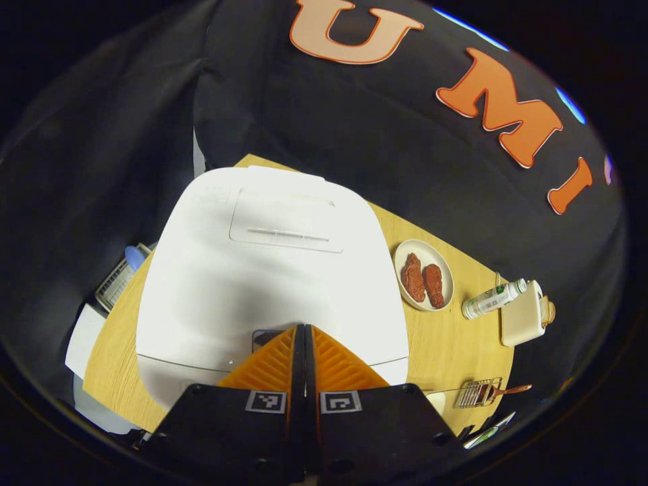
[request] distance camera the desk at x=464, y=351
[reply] 406mm.
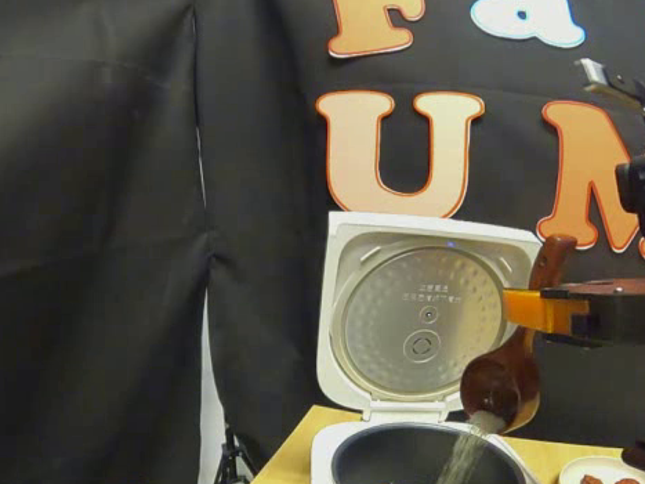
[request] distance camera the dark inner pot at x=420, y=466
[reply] 476mm.
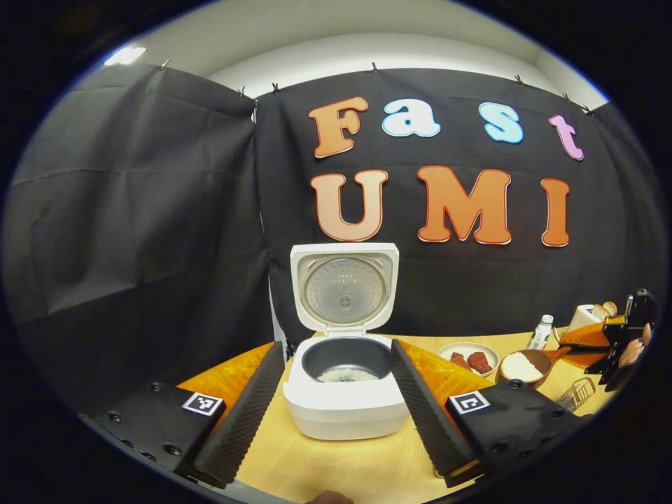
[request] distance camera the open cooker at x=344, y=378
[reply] 497mm.
